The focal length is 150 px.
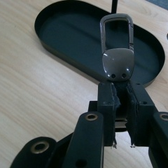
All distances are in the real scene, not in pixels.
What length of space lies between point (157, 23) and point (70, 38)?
9.01 inches

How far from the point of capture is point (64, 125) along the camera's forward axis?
0.27m

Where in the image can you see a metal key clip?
(117, 47)

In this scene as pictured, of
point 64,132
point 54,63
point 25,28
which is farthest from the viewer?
point 25,28

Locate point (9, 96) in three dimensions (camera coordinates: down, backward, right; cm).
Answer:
(2.4, -30.6, -13.7)

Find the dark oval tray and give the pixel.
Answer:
(64,52)

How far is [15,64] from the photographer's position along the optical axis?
338 millimetres

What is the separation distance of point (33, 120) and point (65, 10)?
27.7cm

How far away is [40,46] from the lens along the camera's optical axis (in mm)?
355

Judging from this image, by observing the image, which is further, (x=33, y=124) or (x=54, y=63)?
(x=54, y=63)

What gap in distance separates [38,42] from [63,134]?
0.21 m

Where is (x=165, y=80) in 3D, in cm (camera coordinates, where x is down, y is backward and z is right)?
(-0.8, -29.8, 17.1)

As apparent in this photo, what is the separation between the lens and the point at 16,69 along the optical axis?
1.087 feet

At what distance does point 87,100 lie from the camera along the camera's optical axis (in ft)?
0.95

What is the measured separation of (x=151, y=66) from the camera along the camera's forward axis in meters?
0.31

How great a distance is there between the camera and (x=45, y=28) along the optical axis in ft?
1.24

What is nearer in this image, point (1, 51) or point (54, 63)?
point (54, 63)

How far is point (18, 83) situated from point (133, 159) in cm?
25.3

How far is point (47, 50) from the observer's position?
1.131 feet
